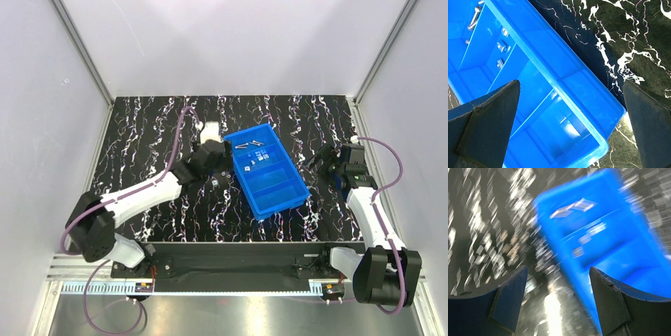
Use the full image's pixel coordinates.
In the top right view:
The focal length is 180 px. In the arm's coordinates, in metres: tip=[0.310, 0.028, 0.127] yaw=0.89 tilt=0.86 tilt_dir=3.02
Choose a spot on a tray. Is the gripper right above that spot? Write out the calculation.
Tray: at (556, 68)
Going straight down, the gripper lands at: (617, 62)
Offset right in the image ≈ -0.052 m
Offset up in the image ≈ -0.002 m
Image right, in the arm's axes = (cos(yaw), sin(yaw)) = (cos(0.89), sin(0.89)) = (0.629, 0.777)
Image up, in the arm's axes = (-sin(yaw), cos(yaw)) = (-0.777, 0.629)
Move = offset right · image right + offset up · image up = -0.052 · (0.629, 0.777) + (-0.002) · (-0.777, 0.629) = (-0.031, -0.042) m
New position = tip + move = (0.310, 0.028) + (-0.031, -0.042) = (0.279, -0.014) m
Length of the move = √((-0.031)² + (-0.042)²) = 0.052 m
Lined up (within 0.02 m)? 0.052 ≥ 0.02, so no
